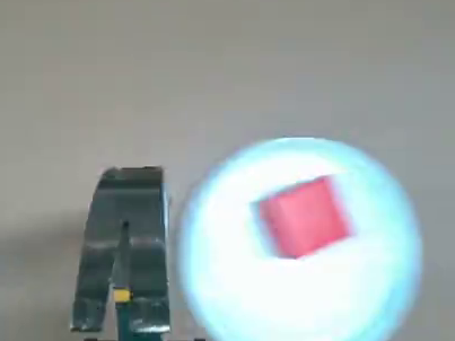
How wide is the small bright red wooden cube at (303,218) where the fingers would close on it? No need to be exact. 6 cm
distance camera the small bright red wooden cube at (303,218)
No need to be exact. 31 cm
